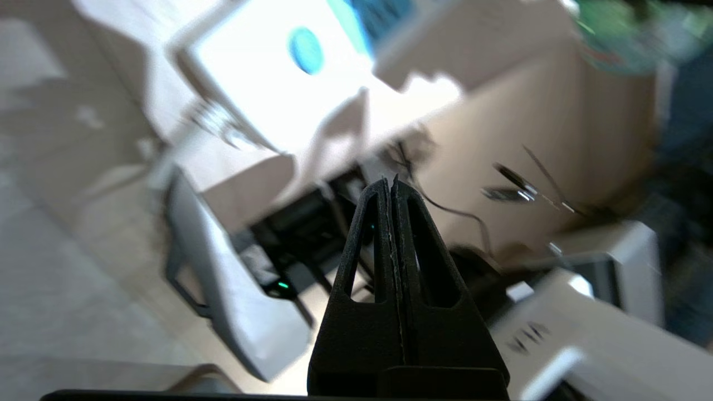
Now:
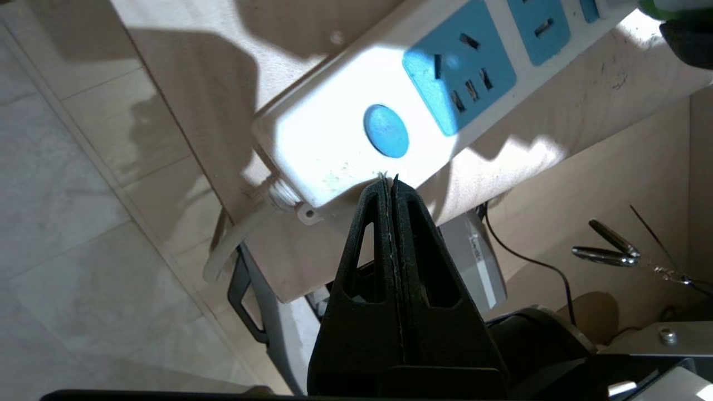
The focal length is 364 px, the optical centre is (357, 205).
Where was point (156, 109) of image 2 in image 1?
[55, 80]
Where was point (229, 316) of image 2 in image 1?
[165, 298]
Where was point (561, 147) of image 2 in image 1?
[460, 84]
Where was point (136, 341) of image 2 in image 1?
[61, 336]
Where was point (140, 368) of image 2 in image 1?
[69, 364]
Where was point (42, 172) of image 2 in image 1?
out of view
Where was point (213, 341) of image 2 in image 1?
[150, 326]
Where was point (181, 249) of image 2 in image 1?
[103, 232]
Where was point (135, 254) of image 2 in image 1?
[48, 243]
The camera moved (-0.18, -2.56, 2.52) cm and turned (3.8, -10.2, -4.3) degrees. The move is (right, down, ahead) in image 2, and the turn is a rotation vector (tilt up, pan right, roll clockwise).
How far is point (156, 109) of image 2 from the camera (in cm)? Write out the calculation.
In image 1: (55, 80)
Lens distortion: small
Corrected for the turn = (55, 80) rotated by (-3.8, 10.2, 4.3) degrees = (163, 102)
Disparity in x = 163 - 156 = 7 px, too small to triangulate
Depth by eye ≈ 77.2 cm
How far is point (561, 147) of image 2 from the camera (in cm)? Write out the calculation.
In image 1: (460, 84)
Lens distortion: small
Corrected for the turn = (460, 84) rotated by (-3.8, 10.2, 4.3) degrees = (540, 114)
Disparity in y = 114 - 147 = -33 px
Pixels from centre = 114 - 205 = -91 px
Depth = (focal length * move down - pixels from centre * move ahead) / disparity = (364 * (-2.56) - (-91) * 2.52) / (-33) = (-931.84 - (-229.32)) / (-33) = -702.52 / (-33) = 21.3 cm
